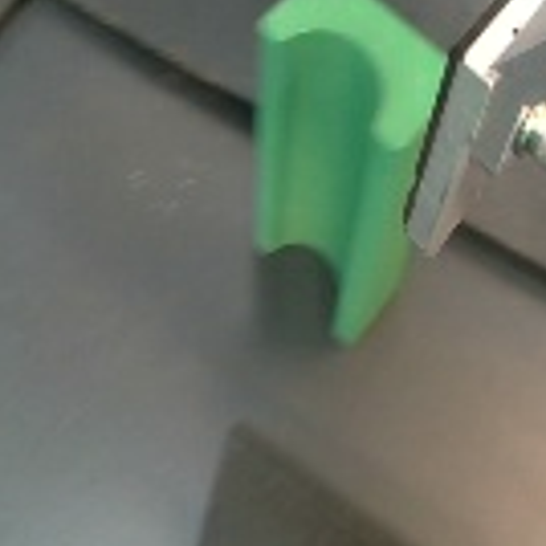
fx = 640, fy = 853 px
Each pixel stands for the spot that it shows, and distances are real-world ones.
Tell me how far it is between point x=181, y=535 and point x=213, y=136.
14.4 centimeters

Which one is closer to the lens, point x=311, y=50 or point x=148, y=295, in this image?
point x=311, y=50

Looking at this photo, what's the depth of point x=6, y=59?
33.2 centimeters

